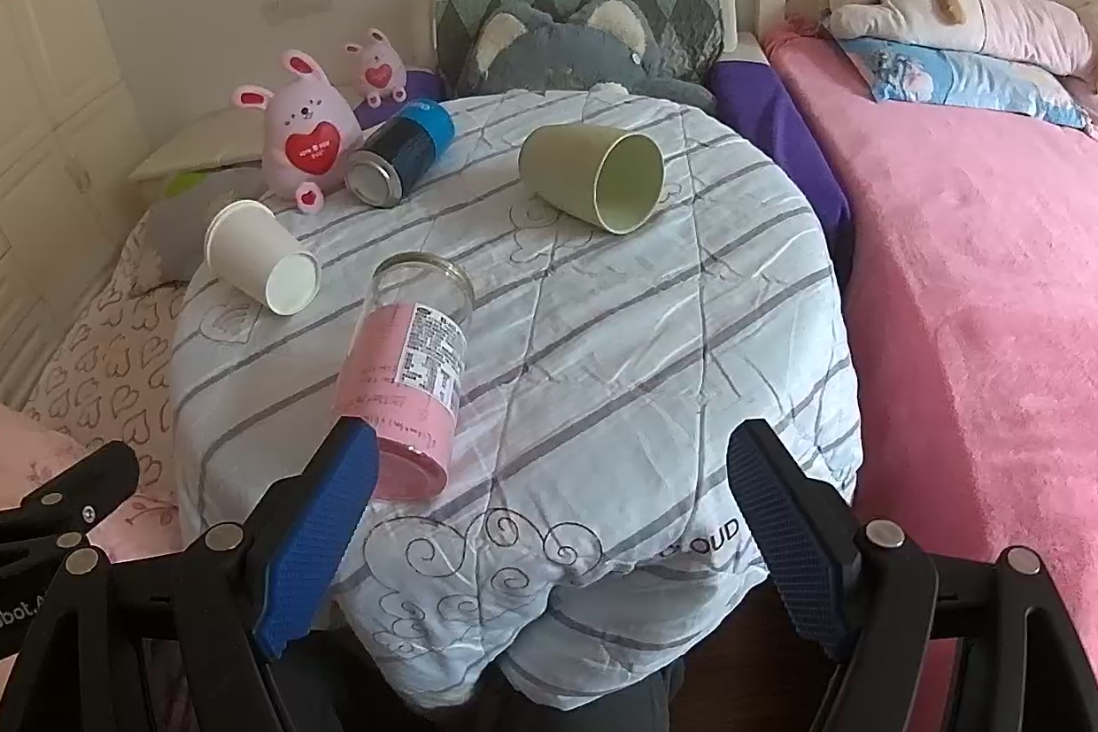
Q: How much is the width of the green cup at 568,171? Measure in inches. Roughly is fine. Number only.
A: 3
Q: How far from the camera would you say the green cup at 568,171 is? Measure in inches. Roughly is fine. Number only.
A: 16
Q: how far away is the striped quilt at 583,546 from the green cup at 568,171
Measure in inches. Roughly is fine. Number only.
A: 10
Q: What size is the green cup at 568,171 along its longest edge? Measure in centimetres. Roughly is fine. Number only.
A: 12
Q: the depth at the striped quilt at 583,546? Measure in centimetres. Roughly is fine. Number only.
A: 25
